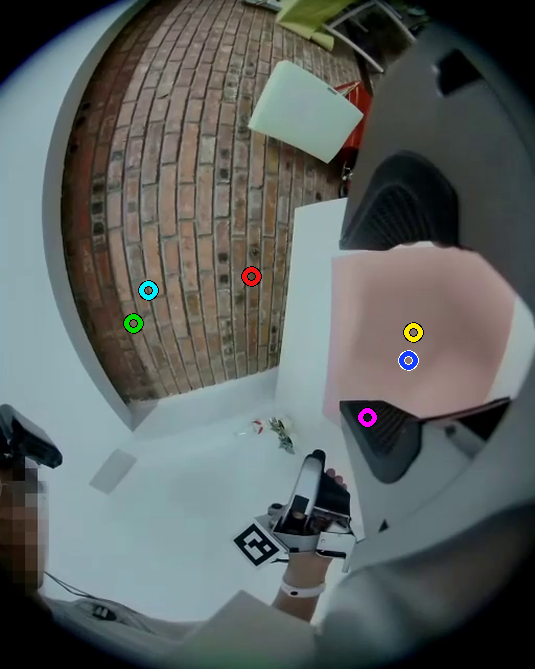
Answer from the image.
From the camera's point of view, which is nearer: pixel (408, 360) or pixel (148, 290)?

Pixel (408, 360) is closer to the camera.

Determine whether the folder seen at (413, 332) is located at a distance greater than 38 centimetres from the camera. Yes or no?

no

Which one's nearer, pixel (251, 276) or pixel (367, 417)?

The nearer one is pixel (367, 417).

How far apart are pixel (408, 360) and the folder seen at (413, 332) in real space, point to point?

Estimated: 3.8 centimetres.

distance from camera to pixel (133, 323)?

It's 47.6 centimetres away.

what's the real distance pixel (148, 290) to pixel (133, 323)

Approximately 14.0 centimetres.

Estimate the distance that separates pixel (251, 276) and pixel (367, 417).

approx 61.5 centimetres

